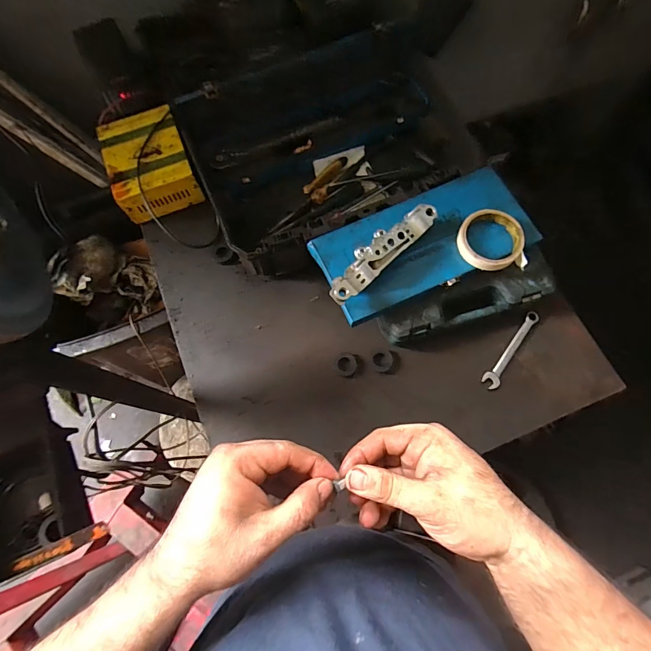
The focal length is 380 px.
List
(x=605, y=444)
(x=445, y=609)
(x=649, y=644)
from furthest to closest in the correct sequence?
1. (x=605, y=444)
2. (x=445, y=609)
3. (x=649, y=644)

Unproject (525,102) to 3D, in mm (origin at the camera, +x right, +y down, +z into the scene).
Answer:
(635, -710, 1198)

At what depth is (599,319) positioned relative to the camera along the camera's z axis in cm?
156.6

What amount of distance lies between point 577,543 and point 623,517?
0.210 m

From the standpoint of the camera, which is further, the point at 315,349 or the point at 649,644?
the point at 315,349

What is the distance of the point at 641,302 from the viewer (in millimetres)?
1463

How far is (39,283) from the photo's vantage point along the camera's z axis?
12.21 inches

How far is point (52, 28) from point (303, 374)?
0.941 meters

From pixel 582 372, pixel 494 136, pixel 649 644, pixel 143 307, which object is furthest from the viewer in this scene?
pixel 494 136

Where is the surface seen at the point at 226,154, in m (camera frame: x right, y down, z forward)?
(-0.180, -0.310, 0.684)

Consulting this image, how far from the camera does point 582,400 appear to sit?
22.81 inches

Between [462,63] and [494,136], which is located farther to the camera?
[494,136]

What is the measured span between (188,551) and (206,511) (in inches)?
0.98

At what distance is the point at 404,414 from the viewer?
62.4 centimetres

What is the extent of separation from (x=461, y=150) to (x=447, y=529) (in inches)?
22.02

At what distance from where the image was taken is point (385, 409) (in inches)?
24.75

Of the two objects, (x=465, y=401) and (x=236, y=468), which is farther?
(x=465, y=401)

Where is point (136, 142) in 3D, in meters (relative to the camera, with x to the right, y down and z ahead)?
(-0.339, -0.328, 0.677)

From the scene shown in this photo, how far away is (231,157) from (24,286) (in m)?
0.486

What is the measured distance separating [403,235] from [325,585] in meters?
0.419

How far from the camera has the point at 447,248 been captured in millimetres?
571

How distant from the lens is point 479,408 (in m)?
0.597

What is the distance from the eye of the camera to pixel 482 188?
604 millimetres
